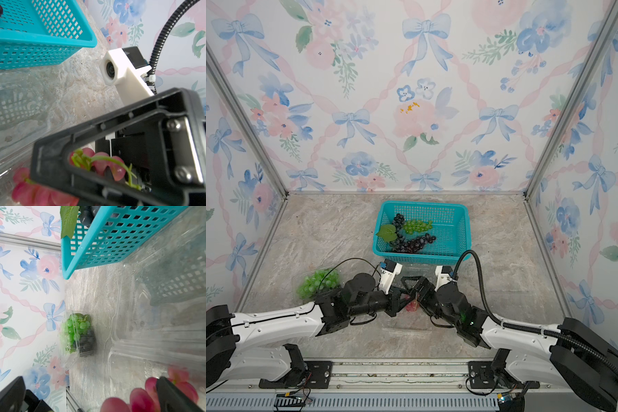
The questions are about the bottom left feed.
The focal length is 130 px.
What's the approach distance from the fingertips to the packed container at (77, 332)? Tell me briefly. -> 258 millimetres forward.
How much lateral travel brings the tool tip in line with the packed container at (77, 332)? Tell me briefly. -> About 58 millimetres to the left.
